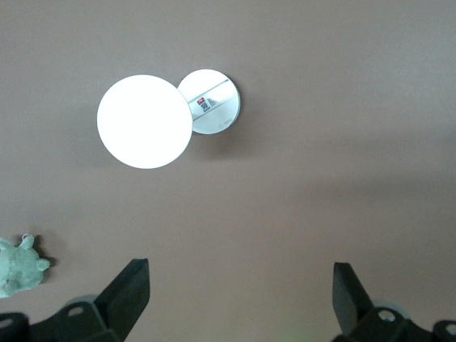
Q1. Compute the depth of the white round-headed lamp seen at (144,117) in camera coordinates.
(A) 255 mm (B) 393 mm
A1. B

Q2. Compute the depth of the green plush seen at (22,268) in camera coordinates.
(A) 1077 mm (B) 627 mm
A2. B

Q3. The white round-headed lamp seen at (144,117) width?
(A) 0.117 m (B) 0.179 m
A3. A

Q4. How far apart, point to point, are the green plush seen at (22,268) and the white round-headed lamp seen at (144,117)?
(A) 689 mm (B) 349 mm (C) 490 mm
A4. C

